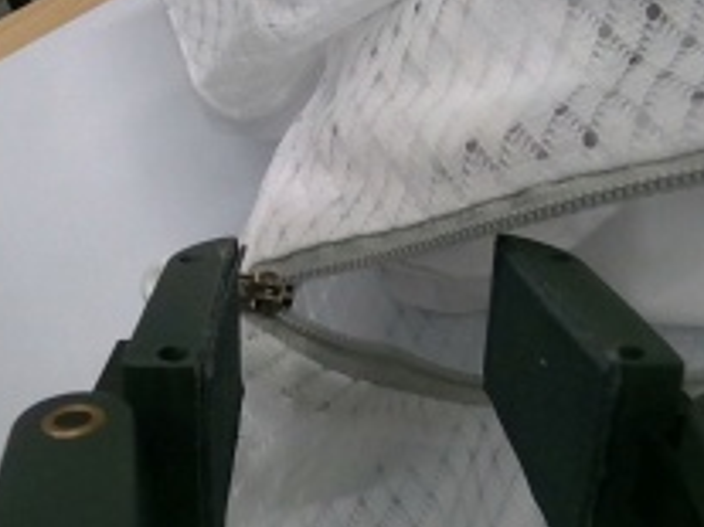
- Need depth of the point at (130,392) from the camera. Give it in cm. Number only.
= 7.3
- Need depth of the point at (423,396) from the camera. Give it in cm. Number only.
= 15.5
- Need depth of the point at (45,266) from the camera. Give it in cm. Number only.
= 20.9
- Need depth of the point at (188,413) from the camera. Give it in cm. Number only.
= 7.3
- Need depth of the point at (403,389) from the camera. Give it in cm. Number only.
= 15.4
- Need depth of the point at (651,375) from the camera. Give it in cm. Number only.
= 7.4
